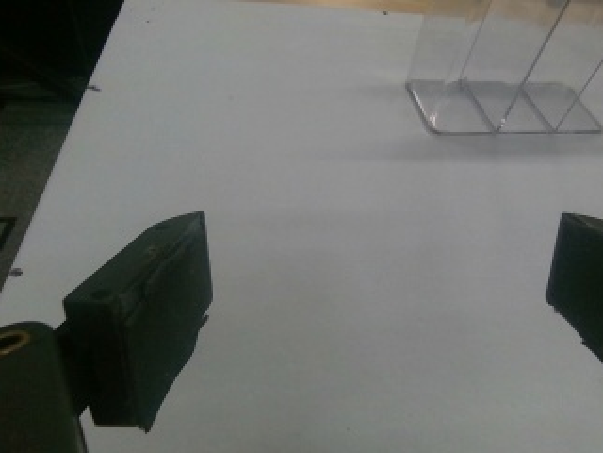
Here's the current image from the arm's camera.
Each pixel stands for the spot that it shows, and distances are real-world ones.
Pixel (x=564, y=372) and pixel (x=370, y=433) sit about 83mm from each other.
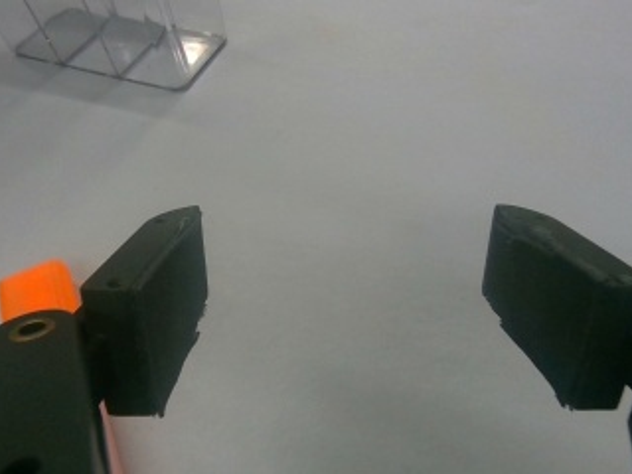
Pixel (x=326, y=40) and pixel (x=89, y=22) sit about 133mm from each other.
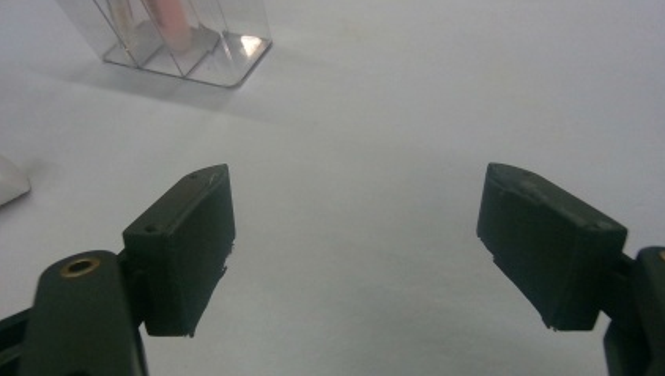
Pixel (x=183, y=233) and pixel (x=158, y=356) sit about 103mm from each other.
